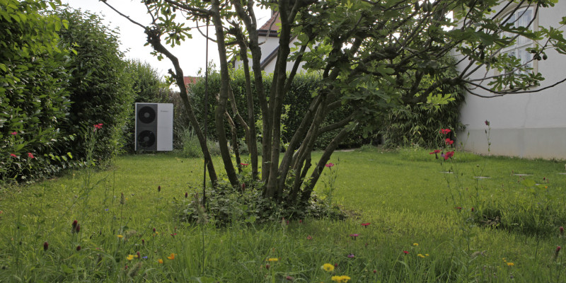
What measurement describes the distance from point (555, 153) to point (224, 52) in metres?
6.69

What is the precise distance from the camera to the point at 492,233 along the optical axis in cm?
241

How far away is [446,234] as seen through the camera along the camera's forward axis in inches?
88.9

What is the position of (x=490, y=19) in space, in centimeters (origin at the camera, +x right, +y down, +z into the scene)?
(103, -61, 176)

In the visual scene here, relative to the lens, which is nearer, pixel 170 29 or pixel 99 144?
pixel 170 29

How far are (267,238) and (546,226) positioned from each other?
6.65ft

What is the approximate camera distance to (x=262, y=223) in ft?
7.99

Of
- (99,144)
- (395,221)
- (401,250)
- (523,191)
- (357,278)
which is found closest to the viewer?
(357,278)

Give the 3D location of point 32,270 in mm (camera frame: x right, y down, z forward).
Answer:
(-971, 501, 1375)

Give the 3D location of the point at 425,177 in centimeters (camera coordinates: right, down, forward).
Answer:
(206, 53, 511)

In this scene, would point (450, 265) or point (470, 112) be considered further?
point (470, 112)

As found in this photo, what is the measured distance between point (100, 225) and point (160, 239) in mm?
561

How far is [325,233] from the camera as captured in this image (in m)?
2.23

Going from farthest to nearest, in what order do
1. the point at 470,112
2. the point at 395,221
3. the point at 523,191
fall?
the point at 470,112
the point at 523,191
the point at 395,221

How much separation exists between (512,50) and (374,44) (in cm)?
681

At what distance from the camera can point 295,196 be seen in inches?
108

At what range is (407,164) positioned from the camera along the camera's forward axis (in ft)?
22.0

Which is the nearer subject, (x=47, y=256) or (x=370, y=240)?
(x=47, y=256)

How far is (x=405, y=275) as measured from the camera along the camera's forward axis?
4.96ft

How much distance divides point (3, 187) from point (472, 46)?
3954 millimetres

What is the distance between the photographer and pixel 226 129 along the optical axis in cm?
978

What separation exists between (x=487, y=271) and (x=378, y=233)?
801 millimetres

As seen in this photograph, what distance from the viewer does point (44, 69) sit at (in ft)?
12.9
